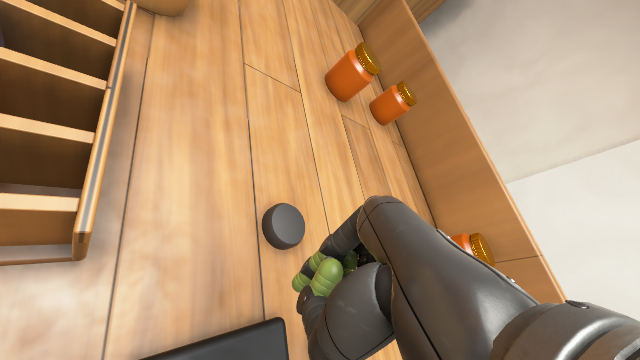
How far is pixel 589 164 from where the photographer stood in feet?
3.938

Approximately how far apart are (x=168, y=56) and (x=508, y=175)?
1798 mm

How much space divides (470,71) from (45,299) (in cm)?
219.4

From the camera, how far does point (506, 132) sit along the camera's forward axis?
1484 millimetres

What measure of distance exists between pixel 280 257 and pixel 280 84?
35.3 centimetres

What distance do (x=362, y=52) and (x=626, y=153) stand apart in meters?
1.510

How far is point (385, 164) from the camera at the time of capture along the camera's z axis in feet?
2.268

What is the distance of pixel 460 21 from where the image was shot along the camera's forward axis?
179.5 centimetres

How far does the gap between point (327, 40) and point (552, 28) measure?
5.192 feet

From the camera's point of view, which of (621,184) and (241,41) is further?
(621,184)

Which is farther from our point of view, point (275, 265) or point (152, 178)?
point (275, 265)

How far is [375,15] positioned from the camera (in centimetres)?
107.8

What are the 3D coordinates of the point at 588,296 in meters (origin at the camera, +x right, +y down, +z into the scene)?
(1.331, 0.577, 1.139)

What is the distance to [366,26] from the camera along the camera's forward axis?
1109mm

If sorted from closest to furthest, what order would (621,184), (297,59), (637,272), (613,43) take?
(297,59), (637,272), (621,184), (613,43)

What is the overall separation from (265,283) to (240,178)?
143mm

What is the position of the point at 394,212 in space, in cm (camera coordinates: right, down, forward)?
(3.7, 1.6, 11.5)

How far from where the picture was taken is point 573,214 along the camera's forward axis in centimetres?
121.4

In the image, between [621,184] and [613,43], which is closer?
[621,184]

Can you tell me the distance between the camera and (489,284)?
0.221 ft

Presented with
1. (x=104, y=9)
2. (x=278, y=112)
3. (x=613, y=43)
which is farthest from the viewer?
(x=613, y=43)

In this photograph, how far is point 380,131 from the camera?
775 millimetres

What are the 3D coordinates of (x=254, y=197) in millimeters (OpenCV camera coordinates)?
(-93, 25, 327)
